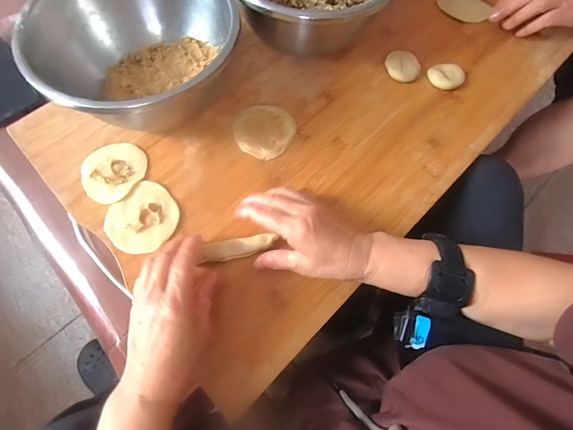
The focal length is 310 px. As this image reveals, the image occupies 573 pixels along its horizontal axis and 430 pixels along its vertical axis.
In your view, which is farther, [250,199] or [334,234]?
[250,199]

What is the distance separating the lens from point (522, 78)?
43.4cm

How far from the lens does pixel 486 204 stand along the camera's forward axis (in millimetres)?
402

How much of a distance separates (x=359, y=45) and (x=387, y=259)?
0.33m

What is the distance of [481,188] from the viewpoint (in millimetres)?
403

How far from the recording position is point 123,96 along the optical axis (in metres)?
0.39

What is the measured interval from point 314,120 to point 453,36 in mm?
267

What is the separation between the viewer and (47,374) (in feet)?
2.38

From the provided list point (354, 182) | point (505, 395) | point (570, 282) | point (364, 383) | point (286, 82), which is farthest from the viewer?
point (286, 82)

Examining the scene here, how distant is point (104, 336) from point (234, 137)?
0.880ft

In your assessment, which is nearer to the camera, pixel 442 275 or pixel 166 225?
pixel 442 275

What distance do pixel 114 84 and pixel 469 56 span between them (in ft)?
1.64

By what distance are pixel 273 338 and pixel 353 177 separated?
0.21 m

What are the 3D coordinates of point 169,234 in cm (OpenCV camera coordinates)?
(-13.4, 2.1, 36.3)

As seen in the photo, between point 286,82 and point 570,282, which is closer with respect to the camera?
point 570,282

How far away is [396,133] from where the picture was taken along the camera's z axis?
413 mm

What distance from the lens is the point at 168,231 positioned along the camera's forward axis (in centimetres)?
36.5

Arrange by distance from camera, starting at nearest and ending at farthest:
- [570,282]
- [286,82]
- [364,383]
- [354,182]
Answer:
[570,282] → [364,383] → [354,182] → [286,82]

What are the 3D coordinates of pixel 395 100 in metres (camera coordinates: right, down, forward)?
(0.151, -0.159, 0.424)

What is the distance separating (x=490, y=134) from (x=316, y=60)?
263 mm

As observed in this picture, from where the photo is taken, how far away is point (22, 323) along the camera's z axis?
760 millimetres

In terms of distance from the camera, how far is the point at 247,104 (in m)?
0.41

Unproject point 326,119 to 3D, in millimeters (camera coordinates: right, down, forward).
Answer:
(54, -129, 415)
